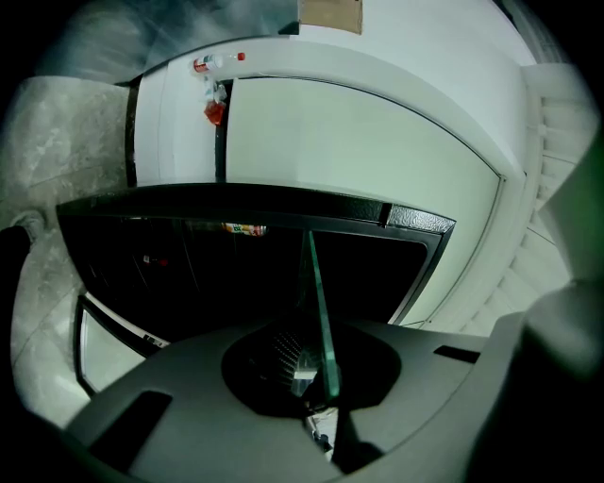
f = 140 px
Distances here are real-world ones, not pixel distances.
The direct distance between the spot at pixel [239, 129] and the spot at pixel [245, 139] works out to 5.5 centimetres.
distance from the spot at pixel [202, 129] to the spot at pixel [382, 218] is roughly 81.0 centimetres
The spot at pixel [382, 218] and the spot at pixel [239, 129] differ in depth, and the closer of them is the spot at pixel [382, 218].
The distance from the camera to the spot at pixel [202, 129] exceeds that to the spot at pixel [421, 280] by 32.2 centimetres.
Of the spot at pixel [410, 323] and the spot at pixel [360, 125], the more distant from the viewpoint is the spot at pixel [410, 323].
